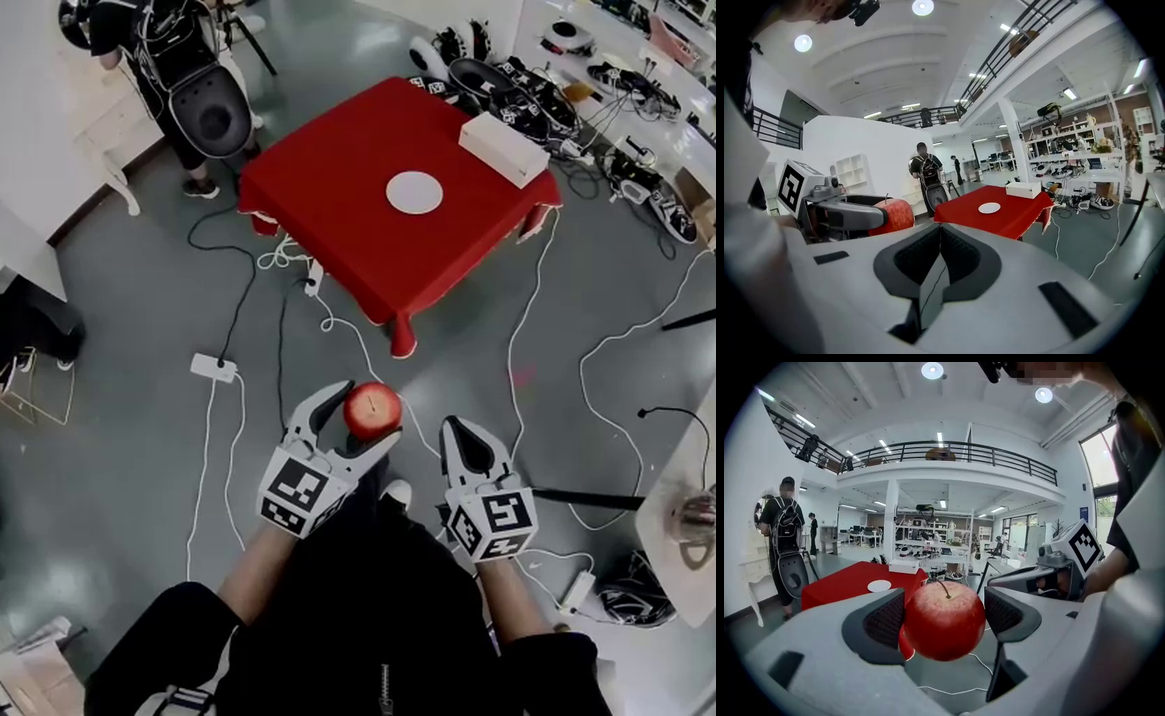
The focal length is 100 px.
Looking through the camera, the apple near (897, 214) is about 0.15 m away.
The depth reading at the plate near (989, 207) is 0.71 m.
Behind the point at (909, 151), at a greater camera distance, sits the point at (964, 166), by 3.10 m.
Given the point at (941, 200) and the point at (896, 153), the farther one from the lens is the point at (896, 153).
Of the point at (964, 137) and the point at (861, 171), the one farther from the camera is the point at (964, 137).
